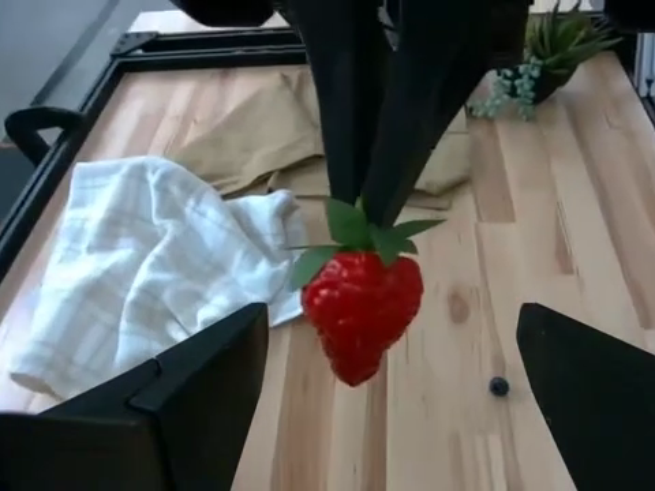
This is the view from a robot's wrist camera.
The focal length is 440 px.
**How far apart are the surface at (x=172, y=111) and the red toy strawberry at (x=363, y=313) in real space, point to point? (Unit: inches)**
24.2 in

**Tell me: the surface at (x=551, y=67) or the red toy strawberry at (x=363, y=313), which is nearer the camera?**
The red toy strawberry at (x=363, y=313)

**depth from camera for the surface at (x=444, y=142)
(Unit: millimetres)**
524 mm

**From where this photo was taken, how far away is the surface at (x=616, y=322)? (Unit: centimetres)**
37.3 cm

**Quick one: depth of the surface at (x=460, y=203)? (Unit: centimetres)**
47.7 cm

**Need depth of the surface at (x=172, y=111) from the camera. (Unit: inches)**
25.6 in

